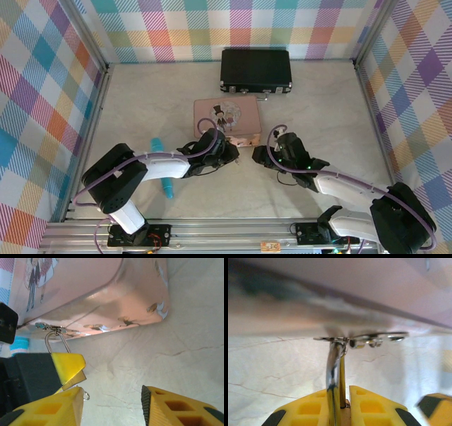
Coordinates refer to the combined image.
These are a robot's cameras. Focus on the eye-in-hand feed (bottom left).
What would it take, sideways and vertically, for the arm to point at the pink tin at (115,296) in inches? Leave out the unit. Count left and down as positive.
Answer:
(-0.1, -2.3)
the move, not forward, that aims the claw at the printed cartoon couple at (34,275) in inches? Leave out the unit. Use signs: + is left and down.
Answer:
(4.1, -2.8)
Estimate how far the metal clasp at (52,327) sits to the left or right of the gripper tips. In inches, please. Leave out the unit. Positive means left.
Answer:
3.0
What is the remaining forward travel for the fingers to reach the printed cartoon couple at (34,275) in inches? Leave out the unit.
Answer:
5.5
